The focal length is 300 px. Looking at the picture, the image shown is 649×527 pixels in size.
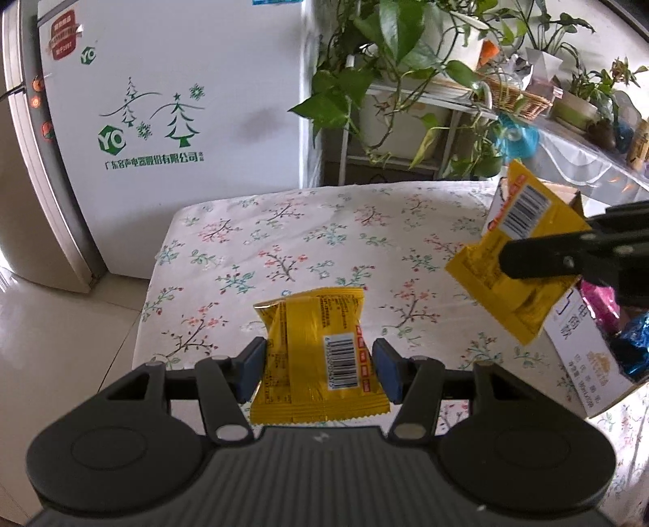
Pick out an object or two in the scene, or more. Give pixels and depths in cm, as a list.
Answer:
- white refrigerator [170, 102]: 35.0 cm
- yellow foil snack packet [315, 348]: 14.5 cm

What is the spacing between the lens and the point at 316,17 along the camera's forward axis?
0.323 meters

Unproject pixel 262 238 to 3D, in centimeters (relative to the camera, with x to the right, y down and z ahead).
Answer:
(-6.8, -3.9, 34.6)

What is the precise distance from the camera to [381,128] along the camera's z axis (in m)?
0.631

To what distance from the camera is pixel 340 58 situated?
400 mm

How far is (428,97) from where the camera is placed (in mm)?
360

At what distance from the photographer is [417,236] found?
361 millimetres

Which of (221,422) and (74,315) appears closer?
(221,422)

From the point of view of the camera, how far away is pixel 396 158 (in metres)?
0.677

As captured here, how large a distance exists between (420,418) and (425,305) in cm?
22.2

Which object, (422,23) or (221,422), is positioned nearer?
(221,422)

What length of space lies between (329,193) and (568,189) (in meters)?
0.374

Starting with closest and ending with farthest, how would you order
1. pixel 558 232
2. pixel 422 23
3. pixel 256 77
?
pixel 558 232 → pixel 422 23 → pixel 256 77

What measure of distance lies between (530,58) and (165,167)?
900 mm

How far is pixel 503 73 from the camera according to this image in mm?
423

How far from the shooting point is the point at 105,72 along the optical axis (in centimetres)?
30.4

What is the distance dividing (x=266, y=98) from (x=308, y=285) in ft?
0.844

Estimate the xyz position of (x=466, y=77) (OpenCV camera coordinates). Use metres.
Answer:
(0.191, -0.256, 0.301)
